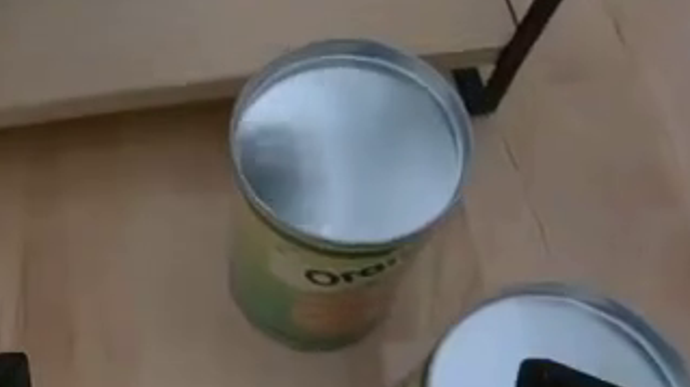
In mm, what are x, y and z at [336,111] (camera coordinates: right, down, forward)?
(-3, -23, 207)

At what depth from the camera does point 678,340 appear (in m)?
0.294

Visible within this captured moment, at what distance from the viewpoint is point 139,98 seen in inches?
10.46

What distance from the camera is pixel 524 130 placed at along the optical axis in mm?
332

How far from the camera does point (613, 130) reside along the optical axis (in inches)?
13.35

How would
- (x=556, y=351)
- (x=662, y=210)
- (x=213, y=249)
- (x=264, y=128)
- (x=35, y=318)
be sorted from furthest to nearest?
(x=662, y=210) > (x=213, y=249) > (x=35, y=318) > (x=264, y=128) > (x=556, y=351)

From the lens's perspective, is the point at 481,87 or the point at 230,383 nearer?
the point at 230,383

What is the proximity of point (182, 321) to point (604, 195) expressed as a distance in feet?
0.613

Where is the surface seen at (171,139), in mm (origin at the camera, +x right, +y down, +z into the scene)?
(-75, -24, 301)

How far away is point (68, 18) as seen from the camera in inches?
10.77

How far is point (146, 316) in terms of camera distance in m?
0.260

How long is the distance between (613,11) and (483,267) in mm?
156

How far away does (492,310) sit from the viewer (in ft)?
0.593

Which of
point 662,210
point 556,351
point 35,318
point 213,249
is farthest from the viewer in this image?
point 662,210

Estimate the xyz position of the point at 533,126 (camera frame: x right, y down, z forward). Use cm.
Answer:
(8.1, -2.8, 33.4)

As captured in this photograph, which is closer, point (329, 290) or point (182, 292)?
point (329, 290)

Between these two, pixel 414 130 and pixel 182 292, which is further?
pixel 182 292

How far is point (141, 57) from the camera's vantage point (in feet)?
0.885

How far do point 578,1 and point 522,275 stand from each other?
0.152 m

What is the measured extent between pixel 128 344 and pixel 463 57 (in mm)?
174

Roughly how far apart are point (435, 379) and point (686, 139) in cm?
22.5

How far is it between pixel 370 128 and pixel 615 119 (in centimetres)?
17.7

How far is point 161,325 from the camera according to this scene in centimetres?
26.0
